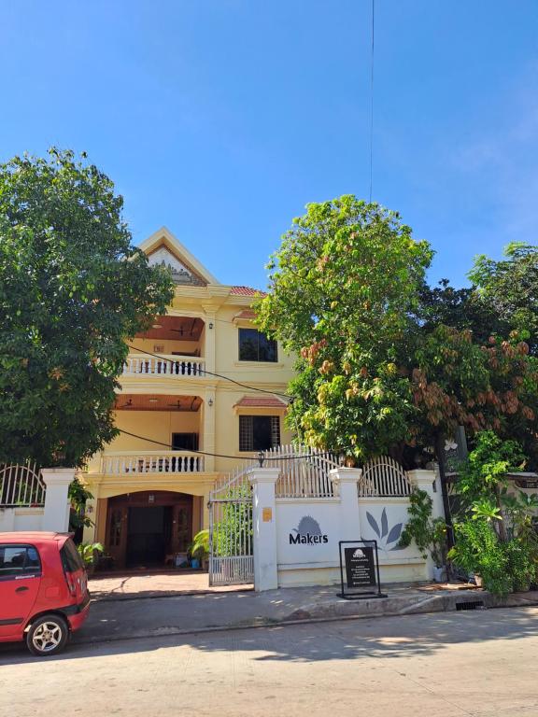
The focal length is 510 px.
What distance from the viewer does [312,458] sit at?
11.5 m

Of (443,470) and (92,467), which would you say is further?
(92,467)

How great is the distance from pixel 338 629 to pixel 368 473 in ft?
14.4

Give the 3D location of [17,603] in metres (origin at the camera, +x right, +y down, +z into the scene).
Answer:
(-3.23, 3.14, 6.49)

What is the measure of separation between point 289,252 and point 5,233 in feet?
25.9

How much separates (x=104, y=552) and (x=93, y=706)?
13239 mm

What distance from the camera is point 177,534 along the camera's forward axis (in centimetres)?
1864

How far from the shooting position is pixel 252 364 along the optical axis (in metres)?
18.9

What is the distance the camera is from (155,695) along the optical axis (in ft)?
15.8

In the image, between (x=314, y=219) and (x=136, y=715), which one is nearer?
(x=136, y=715)

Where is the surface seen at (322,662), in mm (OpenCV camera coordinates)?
(621, 3515, 5852)

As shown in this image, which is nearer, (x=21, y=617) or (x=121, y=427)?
(x=21, y=617)

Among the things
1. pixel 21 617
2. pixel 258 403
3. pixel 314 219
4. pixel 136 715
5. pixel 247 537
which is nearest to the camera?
pixel 136 715

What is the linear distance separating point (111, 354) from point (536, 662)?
26.0ft

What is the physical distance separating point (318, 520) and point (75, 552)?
525 centimetres

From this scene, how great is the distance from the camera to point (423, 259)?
14734 millimetres

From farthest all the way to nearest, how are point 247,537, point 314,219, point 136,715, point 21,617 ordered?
point 314,219 > point 247,537 > point 21,617 > point 136,715

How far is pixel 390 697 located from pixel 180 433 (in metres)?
15.8

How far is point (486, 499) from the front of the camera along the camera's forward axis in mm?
10836

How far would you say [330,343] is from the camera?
1331 centimetres

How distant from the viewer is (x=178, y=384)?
17.7 m

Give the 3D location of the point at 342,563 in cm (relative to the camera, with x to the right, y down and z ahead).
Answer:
(140, 390, 963)

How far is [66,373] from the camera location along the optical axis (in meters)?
9.35
